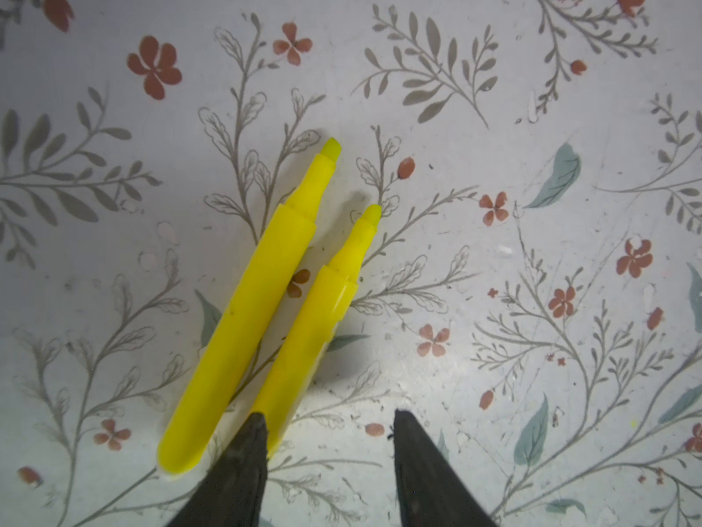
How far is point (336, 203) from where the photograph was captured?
0.102 m

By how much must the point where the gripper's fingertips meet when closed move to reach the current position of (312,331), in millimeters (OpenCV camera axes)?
(-9, -28, 3)

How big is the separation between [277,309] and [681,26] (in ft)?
0.565

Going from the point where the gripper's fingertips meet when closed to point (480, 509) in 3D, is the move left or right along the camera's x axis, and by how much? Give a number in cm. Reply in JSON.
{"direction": "right", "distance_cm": 3.0}

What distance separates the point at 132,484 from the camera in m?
0.108

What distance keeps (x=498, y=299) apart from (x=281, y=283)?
8.2 cm

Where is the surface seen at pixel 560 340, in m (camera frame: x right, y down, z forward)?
(0.083, 0.029, 0.122)

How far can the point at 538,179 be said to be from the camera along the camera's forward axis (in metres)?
0.111

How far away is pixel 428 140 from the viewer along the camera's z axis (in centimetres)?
10.4

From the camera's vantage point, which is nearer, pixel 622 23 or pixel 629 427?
pixel 622 23

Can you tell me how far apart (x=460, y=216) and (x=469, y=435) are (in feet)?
0.274

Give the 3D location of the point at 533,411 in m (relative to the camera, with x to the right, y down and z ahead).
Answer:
(0.075, 0.057, 0.125)

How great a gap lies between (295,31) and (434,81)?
0.048 meters

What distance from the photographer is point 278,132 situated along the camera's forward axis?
9.7cm

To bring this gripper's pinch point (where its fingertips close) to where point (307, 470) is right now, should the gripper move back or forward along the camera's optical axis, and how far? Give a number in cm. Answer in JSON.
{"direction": "back", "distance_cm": 2.7}

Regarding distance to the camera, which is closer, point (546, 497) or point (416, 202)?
point (416, 202)

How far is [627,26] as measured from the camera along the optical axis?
10.7 centimetres

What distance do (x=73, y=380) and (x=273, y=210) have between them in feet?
0.294

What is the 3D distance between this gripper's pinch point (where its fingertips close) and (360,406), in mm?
20

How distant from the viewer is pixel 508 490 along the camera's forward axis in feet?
0.425

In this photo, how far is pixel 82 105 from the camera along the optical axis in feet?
0.288

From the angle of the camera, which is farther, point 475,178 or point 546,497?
point 546,497

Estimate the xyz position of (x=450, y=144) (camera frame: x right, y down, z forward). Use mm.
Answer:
(35, -39, 105)

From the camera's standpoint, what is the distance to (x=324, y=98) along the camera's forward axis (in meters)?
0.097

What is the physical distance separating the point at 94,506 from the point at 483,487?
153 millimetres
